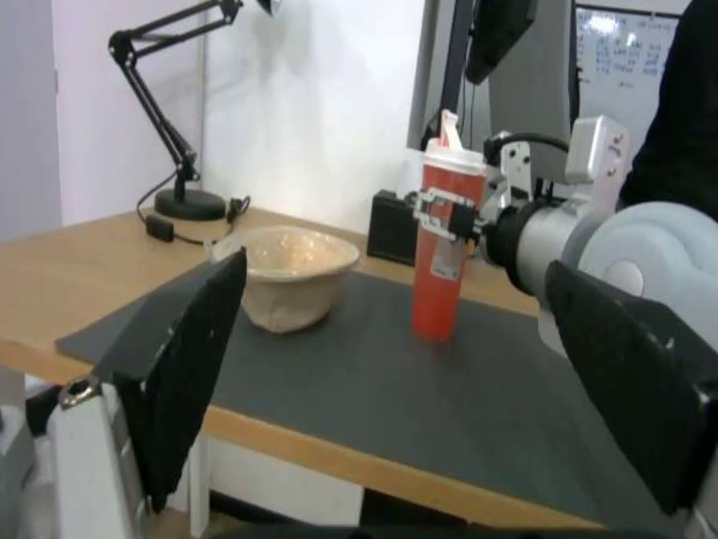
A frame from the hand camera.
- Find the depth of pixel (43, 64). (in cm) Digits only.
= 97.8
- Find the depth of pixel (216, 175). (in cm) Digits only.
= 102.8
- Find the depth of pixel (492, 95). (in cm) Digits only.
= 202.0
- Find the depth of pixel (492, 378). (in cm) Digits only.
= 45.7
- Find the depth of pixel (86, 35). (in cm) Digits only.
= 98.2
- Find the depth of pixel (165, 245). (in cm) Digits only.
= 66.0
